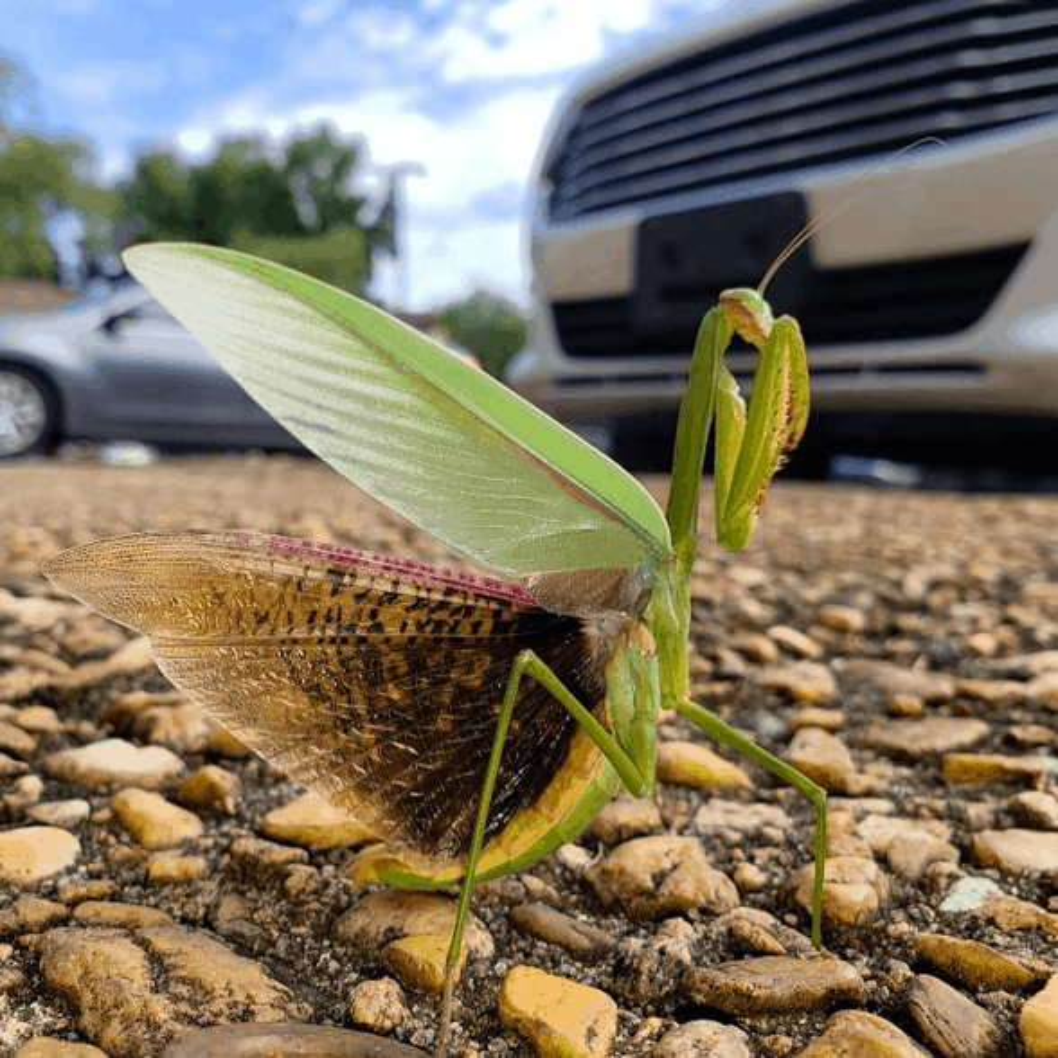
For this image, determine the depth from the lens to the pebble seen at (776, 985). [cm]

14.8 cm, roughly.

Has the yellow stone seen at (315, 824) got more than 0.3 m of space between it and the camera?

Nope.

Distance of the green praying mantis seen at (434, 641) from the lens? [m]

Approximately 0.147 m.

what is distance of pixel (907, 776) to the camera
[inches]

That's 8.1 in.

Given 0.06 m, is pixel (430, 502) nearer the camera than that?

Nope.

